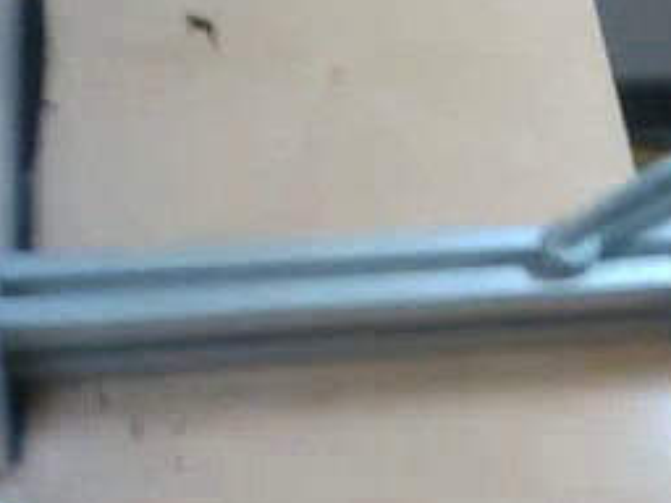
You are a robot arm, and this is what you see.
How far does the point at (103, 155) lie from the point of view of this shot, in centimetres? It's 60 centimetres away.
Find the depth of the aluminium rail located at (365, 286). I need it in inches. Roughly 20 inches.
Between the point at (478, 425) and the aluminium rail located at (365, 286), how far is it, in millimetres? Estimated: 59 millimetres.
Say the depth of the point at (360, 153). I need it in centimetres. 60 centimetres from the camera.
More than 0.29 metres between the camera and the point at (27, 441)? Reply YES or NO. YES.
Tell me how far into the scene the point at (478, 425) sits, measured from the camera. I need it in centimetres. That's 52 centimetres.
